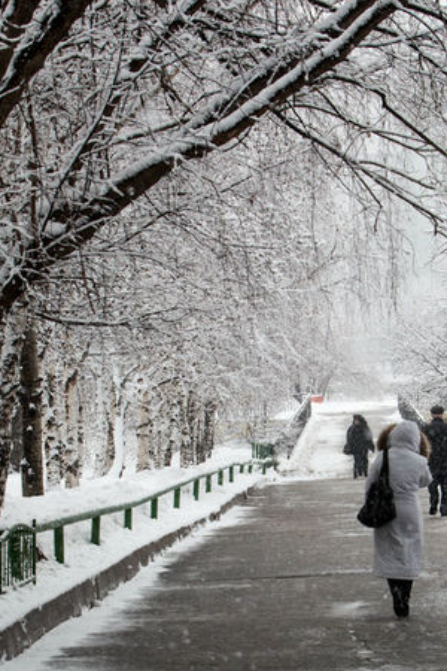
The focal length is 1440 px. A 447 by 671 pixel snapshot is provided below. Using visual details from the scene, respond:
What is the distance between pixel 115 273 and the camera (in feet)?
51.9

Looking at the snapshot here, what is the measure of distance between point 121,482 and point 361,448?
16763 mm

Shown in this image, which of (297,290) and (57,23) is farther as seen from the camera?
(297,290)

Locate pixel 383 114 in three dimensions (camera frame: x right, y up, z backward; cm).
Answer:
(156, 215, -1419)

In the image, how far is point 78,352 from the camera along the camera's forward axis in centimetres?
2461

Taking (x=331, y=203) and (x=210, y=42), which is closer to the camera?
(x=210, y=42)

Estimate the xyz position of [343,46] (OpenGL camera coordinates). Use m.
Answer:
(0.94, 2.24, -11.44)

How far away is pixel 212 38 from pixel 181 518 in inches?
521

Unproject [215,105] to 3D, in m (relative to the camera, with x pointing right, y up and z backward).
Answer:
(-0.07, 1.90, -12.12)

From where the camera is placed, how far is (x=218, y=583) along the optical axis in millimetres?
16954

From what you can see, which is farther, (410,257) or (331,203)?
(331,203)

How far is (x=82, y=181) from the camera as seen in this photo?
12.7 meters

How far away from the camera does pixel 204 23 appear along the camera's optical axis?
11797mm

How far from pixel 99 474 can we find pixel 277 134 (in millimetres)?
43306

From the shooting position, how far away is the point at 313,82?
1225cm

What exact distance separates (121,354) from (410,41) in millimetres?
13734

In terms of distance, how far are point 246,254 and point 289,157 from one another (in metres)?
1.18

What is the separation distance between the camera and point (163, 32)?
36.5 feet

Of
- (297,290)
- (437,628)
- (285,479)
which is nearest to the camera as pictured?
(437,628)

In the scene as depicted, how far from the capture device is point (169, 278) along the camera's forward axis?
57.4 feet

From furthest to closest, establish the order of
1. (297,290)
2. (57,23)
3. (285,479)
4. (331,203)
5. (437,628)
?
1. (285,479)
2. (297,290)
3. (331,203)
4. (437,628)
5. (57,23)

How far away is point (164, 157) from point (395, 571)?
4306mm

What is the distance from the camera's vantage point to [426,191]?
1415 cm
